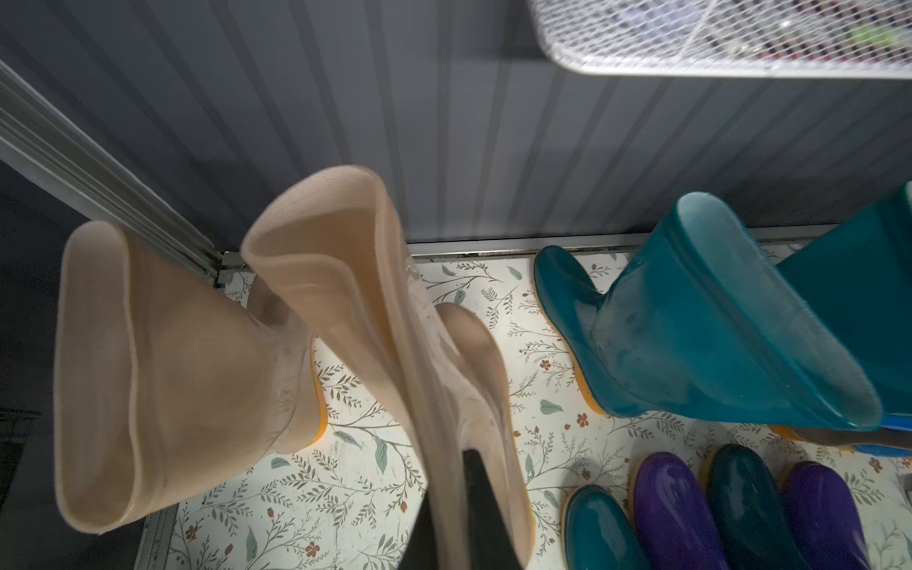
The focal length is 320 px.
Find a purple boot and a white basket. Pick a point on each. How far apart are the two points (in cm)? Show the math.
Purple boot: pixel (672, 517), depth: about 34.7 cm
White basket: pixel (710, 38), depth: about 16.1 cm
Gap in the image plane: about 37.1 cm
Depth gap = 34.7 - 16.1 = 18.6 cm
Straight-line distance = sqrt(gap in the image plane^2 + depth gap^2) = sqrt(37.1^2 + 18.6^2) = 41.5 cm
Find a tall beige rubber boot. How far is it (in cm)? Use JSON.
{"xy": [188, 390], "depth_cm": 20.6}
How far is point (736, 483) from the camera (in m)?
0.37
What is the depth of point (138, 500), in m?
0.15
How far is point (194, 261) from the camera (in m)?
0.49
